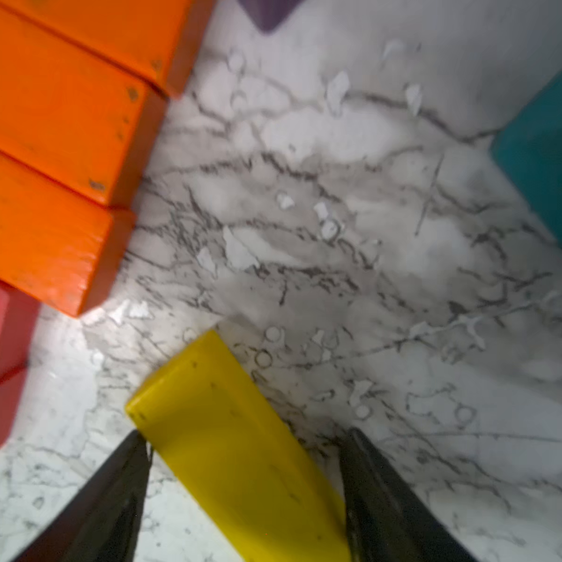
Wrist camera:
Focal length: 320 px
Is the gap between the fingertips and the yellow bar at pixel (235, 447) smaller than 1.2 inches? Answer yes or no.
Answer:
Yes
